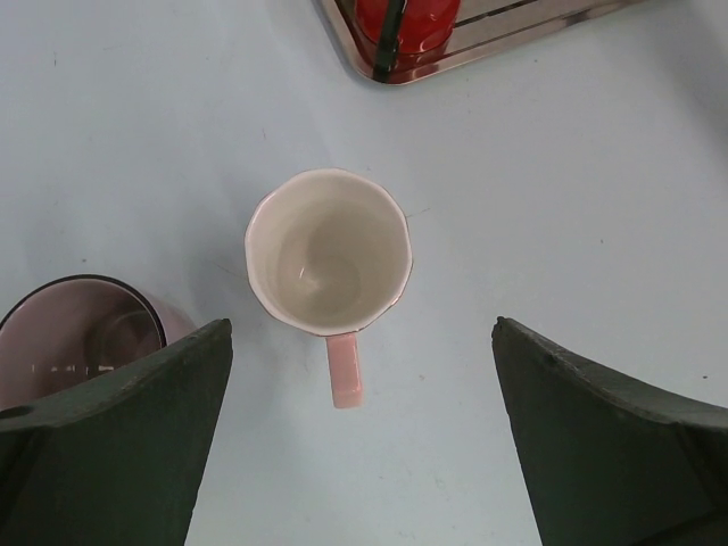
Q1. Which side of the photo, top or bottom, should a crop start from so that the red mug @ (428,22) disappears before the cup @ (327,239)?
A1. Top.

Q2. In OpenGL-style texture coordinates with v = 0 at the bottom of the image, which has the smaller v, the red mug @ (428,22) or the cup @ (327,239)?
A2. The cup.

